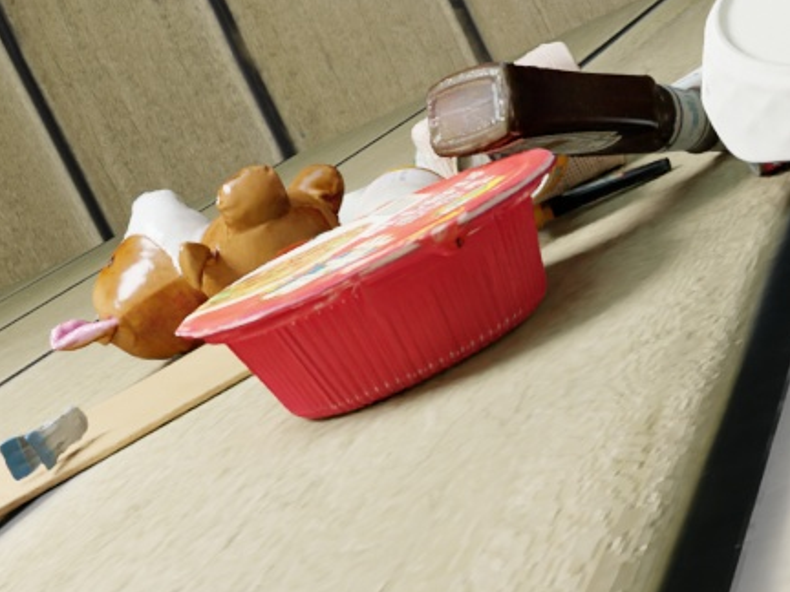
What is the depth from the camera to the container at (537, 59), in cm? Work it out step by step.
Edge pixels: (411, 143), (578, 61)
Actual size across the line of sight ≈ 12.3 cm
Size in the image = √((578 - 411)² + (143 - 61)²) = 186 px
Focal length ≈ 1680 px
Distance = focal length · actual size / size in the image = 1680 · 12.3 / 186 = 111.1 cm
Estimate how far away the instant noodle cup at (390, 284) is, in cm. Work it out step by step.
Edge pixels: (179, 334), (555, 162)
Actual size across the line of sight ≈ 19.3 cm
Size in the image = √((555 - 179)² + (334 - 162)²) = 413 px
Distance = focal length · actual size / size in the image = 1680 · 19.3 / 413 = 78.5 cm
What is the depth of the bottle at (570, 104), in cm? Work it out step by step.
Edge pixels: (425, 115), (704, 107)
Actual size across the line of sight ≈ 14.8 cm
Size in the image = √((704 - 425)² + (115 - 107)²) = 279 px
Distance = focal length · actual size / size in the image = 1680 · 14.8 / 279 = 89.1 cm
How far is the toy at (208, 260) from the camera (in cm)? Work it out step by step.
Edge pixels: (51, 348), (340, 174)
Actual size across the line of sight ≈ 22.9 cm
Size in the image = √((340 - 51)² + (348 - 174)²) = 337 px
Distance = focal length · actual size / size in the image = 1680 · 22.9 / 337 = 114.2 cm
